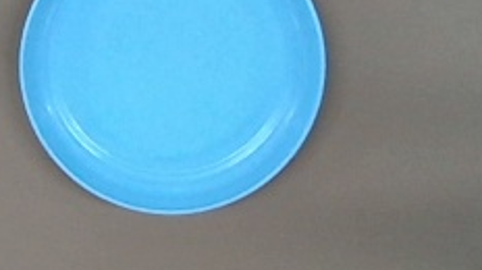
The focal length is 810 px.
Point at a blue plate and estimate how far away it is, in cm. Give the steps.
Pixel: (169, 44)
Opposite edges: (21, 64), (325, 64)
Size in the image = 325 - 21 = 304 px
Actual size ≈ 19.8 cm
Depth = focal length · actual size / size in the image = 810 · 19.8 / 304 = 52.8 cm
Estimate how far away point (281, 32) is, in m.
0.525
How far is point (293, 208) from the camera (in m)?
0.565
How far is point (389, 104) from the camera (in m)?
0.543
